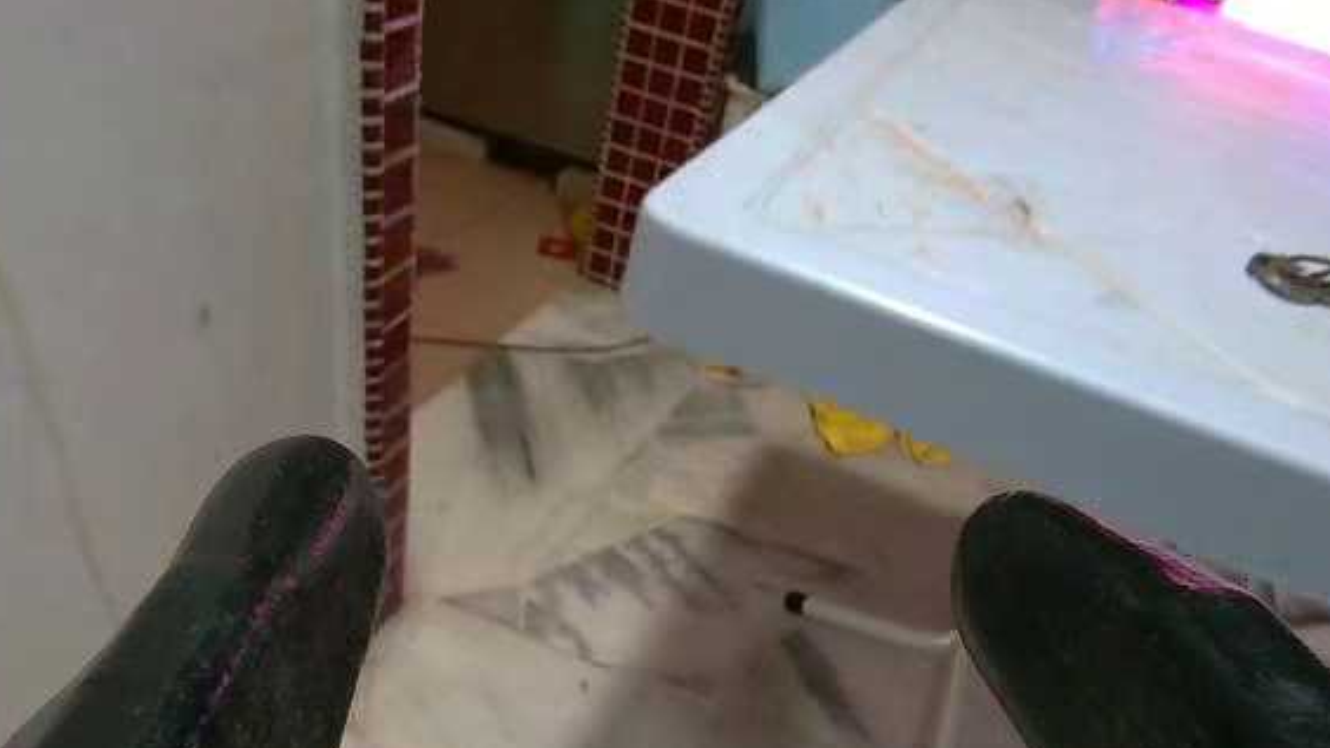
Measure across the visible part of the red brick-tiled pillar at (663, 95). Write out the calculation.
Physical size ≈ 17.0 cm
Edge pixels: (614, 86), (720, 107)
Size in pixels = √((720 - 614)² + (107 - 86)²) = 108 px
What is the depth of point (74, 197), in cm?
51.3
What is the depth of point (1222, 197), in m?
0.444
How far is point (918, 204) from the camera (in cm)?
35.6
